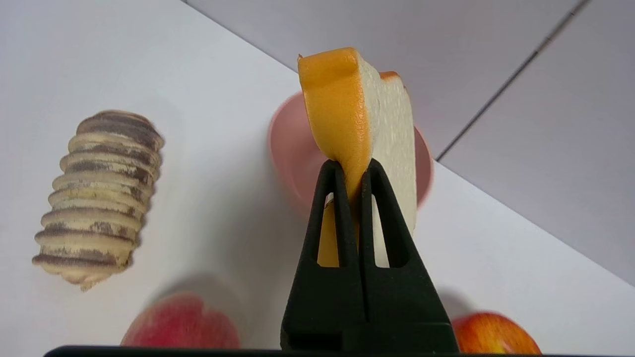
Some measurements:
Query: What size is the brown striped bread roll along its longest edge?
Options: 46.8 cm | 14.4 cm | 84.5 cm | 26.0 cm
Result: 14.4 cm
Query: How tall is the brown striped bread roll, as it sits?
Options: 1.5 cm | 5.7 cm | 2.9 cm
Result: 5.7 cm
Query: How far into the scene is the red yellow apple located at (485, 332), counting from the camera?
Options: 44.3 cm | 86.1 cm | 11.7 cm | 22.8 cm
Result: 22.8 cm
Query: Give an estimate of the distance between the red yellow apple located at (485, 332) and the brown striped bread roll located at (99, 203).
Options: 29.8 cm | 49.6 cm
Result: 29.8 cm
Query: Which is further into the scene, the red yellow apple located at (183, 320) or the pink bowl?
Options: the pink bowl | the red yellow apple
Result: the pink bowl
